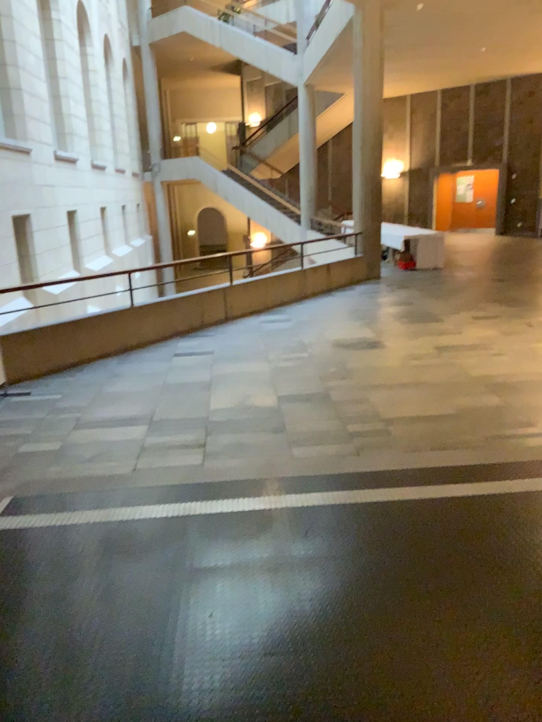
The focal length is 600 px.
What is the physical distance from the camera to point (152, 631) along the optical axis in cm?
232

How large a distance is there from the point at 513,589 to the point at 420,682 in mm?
693

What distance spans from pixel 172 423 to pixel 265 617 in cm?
248

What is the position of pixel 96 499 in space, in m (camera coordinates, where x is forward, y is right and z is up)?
(3.50, -1.01, -0.85)

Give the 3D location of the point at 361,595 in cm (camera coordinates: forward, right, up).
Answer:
(249, 38, -100)

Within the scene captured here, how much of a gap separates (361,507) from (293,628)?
107 centimetres

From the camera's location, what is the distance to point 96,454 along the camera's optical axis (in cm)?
421

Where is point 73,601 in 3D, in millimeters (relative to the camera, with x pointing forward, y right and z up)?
(2537, -828, -1045)

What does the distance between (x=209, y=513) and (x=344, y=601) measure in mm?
1036

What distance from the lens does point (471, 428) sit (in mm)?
4336

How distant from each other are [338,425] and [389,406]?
566 mm

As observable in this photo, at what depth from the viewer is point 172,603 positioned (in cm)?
249

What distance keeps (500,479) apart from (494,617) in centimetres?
134

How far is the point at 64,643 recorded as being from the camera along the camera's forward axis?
7.49 ft

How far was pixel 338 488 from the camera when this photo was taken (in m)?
3.52

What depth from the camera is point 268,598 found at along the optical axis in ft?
8.20

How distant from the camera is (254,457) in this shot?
4062 millimetres

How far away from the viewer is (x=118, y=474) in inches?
153
